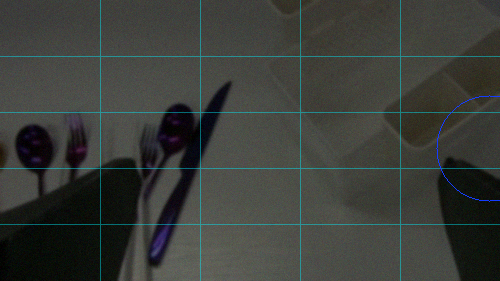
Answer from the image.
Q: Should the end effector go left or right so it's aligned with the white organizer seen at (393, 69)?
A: I'd say right.
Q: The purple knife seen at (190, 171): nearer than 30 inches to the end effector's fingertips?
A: yes
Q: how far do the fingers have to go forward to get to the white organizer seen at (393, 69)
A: Around 12.2 inches to go.
